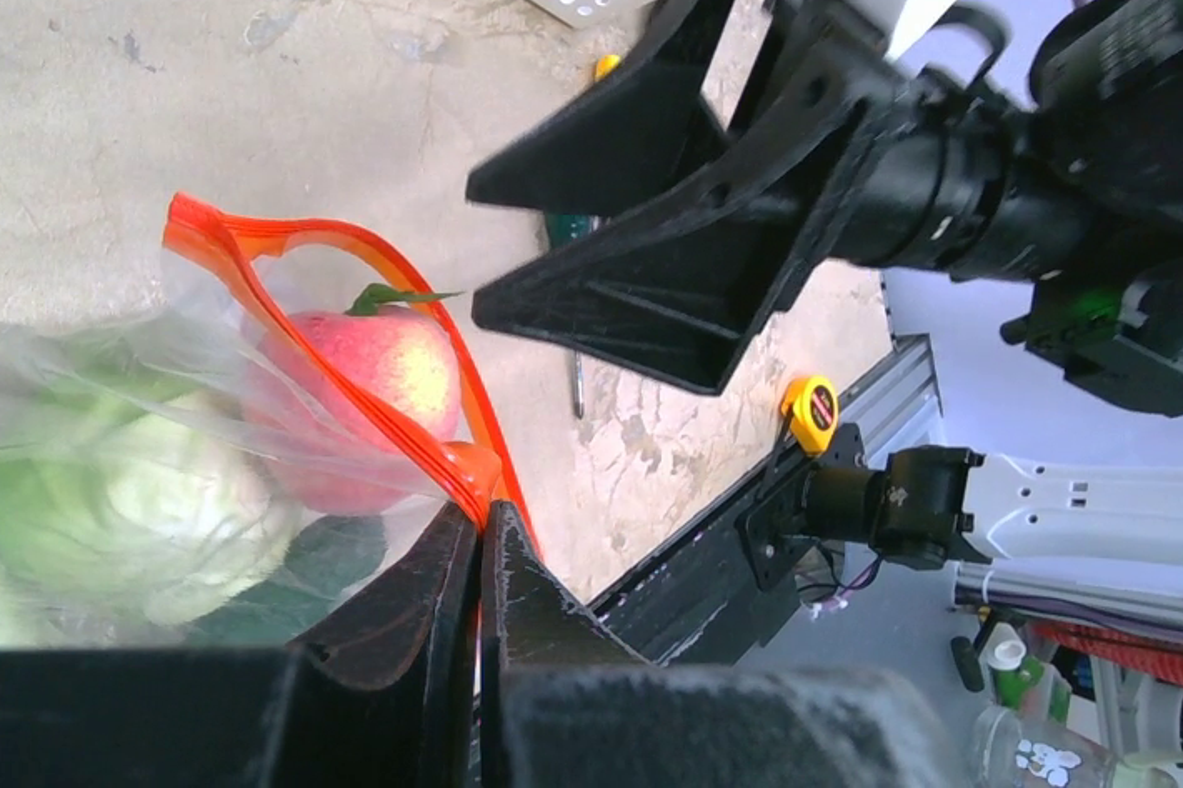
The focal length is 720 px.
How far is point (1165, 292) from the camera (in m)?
0.218
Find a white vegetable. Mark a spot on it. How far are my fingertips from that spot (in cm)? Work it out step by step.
Where the fingertips would meet: pixel (485, 510), depth ≈ 14.8 cm
White vegetable: pixel (135, 513), depth ≈ 21.3 cm
Forward = object depth − fingertip depth = 21.3 − 14.8 = 6.5 cm
Right of the fingertips ≈ -10.7 cm
Down from the fingertips ≈ 1.2 cm
Total distance = √(forward² + right² + down²) = √(6.5² + (-10.7)² + 1.2²) = 12.6 cm
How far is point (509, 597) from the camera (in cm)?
9.1
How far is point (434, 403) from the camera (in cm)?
21.4
